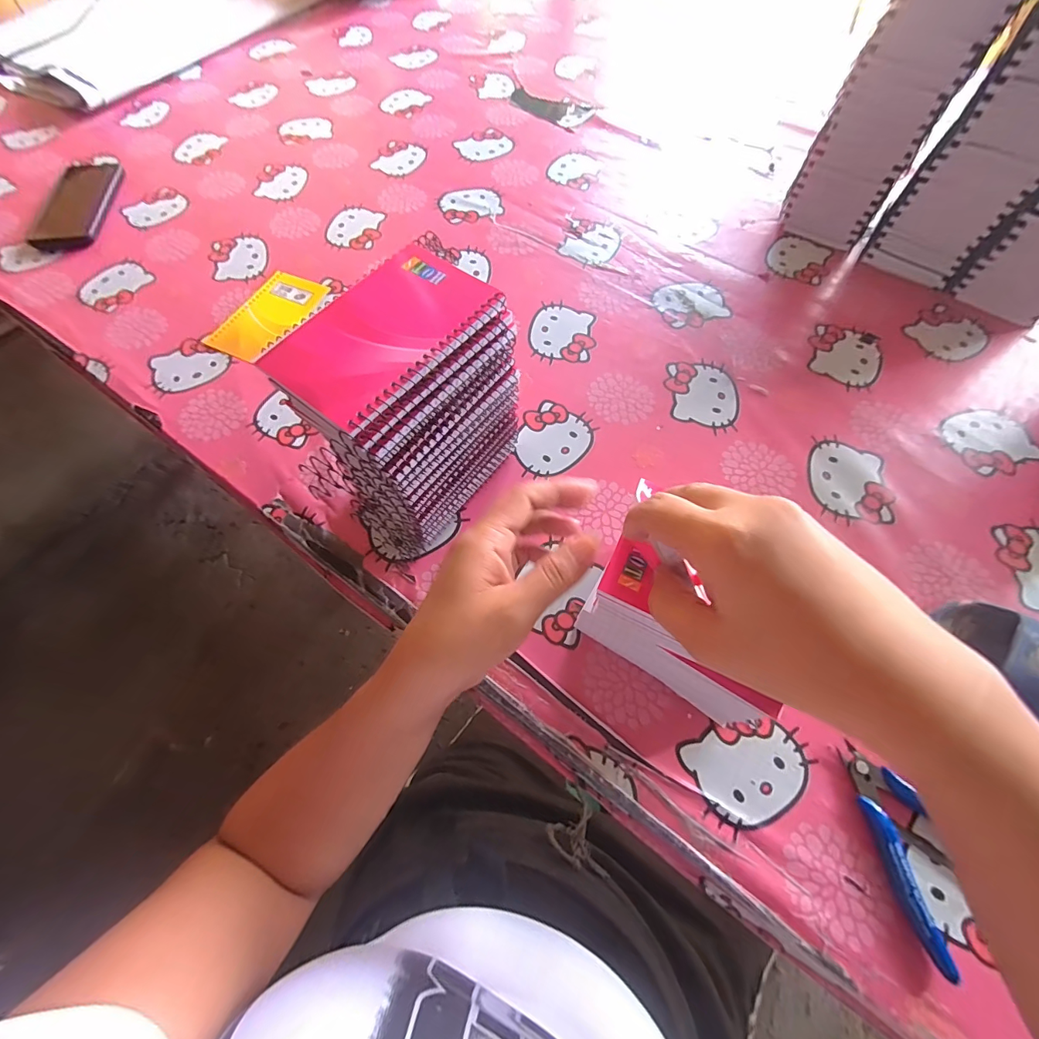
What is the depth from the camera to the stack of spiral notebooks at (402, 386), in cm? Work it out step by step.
Edge pixels: (299, 326), (441, 547)
Actual size across the line of sight ≈ 19.7 cm
Size in the image = sqrt((441 - 299)^2 + (547 - 326)^2) = 263 px
Focal length ≈ 440 px
Distance = focal length * actual size / size in the image = 440 * 19.7 / 263 = 33.0 cm
